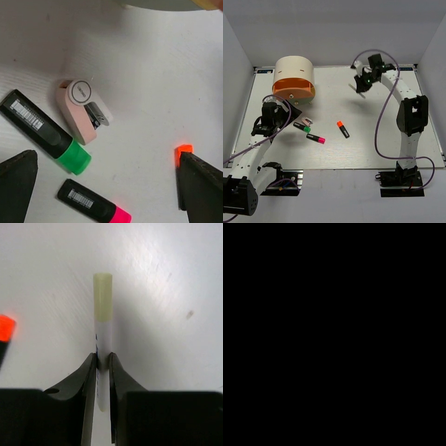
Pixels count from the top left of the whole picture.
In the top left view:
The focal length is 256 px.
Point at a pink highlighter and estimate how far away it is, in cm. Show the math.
Location: (93, 205)
Opposite edges: (88, 216), (100, 196)
Size in pixels = √((100 − 88)² + (216 − 196)²) = 23 px
Physical size ≈ 2.5 cm
Distance from the camera = focal length × physical size ÷ size in pixels = 256 × 2.5 ÷ 23 = 27.8 cm
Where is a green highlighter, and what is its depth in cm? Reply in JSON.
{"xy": [43, 132], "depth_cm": 23.7}
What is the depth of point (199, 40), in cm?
37.9
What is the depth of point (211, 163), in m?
0.444
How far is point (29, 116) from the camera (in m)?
0.228
